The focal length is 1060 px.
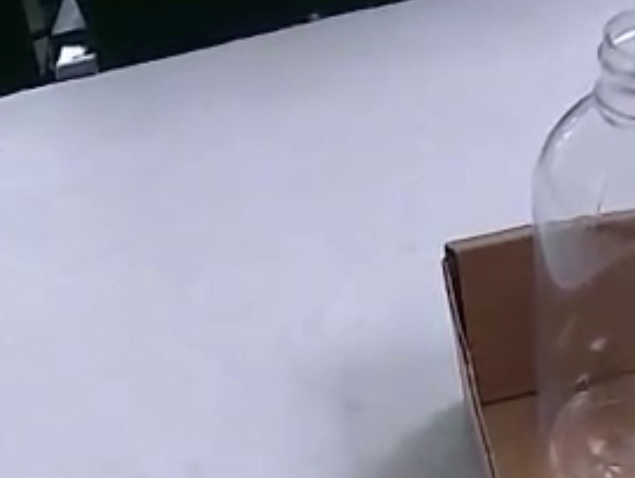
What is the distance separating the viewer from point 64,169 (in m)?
0.399

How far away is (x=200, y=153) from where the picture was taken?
0.391 m

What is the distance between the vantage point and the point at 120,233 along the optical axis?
362 millimetres

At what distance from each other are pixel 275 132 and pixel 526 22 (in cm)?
11.0

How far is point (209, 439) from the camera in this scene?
280 mm

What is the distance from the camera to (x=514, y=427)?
0.261 m

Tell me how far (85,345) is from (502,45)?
0.199 meters

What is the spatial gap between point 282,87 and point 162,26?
0.257m

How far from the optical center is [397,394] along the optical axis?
28.1 centimetres

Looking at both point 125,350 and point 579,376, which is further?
point 125,350

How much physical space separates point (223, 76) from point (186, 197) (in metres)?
0.079

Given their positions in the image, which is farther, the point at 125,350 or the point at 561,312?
the point at 125,350

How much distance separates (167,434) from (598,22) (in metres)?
0.237

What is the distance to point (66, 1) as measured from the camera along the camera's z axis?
0.681m

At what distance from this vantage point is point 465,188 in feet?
1.138

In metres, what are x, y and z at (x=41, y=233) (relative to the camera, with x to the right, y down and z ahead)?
(-0.096, -0.002, 0.371)

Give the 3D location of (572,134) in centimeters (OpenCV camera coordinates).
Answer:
(4.6, -1.8, 19.2)

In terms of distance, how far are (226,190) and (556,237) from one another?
7.39 inches

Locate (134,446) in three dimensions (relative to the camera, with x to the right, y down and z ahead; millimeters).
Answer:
(-50, 56, 283)

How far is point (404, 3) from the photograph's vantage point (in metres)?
0.451
